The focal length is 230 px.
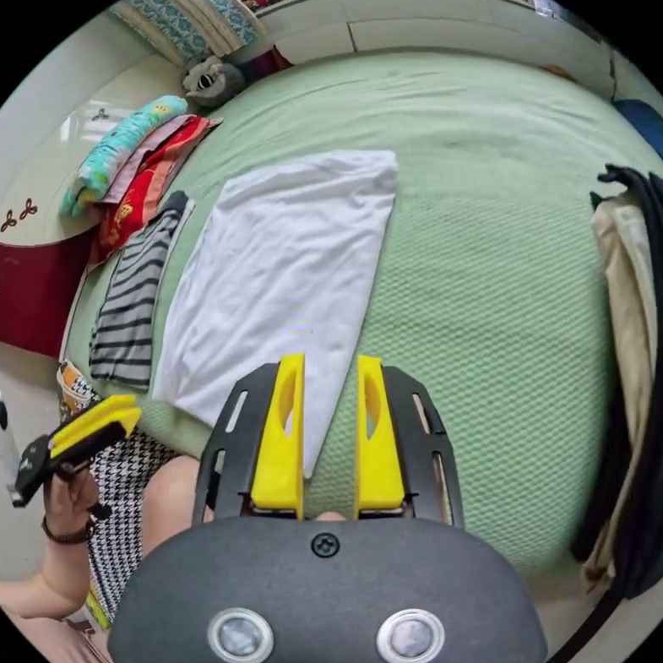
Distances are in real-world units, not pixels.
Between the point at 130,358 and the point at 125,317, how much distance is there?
83mm

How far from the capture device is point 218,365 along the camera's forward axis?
9.40 inches

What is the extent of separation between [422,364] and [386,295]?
71mm

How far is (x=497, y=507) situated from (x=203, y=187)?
2.197ft

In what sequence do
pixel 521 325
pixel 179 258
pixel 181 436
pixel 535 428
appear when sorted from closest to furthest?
pixel 535 428 < pixel 521 325 < pixel 181 436 < pixel 179 258

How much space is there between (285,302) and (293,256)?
57mm

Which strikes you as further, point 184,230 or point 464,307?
point 184,230

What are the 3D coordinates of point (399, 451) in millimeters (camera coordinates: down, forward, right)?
(38, 67, 22)

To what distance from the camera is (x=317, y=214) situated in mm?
266

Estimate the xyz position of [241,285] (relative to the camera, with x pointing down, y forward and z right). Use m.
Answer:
(-0.058, 0.273, -0.108)

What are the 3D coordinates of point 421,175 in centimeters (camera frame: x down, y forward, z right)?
(-18.7, 23.6, 10.3)

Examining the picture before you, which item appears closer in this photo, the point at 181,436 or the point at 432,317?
the point at 432,317

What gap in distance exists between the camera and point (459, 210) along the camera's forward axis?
0.201m

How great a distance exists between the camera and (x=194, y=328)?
26.7 cm

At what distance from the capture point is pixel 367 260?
0.226 metres

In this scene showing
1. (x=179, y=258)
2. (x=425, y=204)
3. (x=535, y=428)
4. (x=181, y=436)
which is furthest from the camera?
(x=179, y=258)

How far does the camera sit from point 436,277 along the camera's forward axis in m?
0.197

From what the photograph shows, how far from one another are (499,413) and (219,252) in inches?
14.57

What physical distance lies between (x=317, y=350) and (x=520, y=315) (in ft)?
0.591

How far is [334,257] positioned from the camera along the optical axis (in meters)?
0.241

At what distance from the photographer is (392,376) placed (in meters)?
0.098

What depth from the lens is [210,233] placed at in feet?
1.060

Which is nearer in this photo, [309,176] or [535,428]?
[535,428]
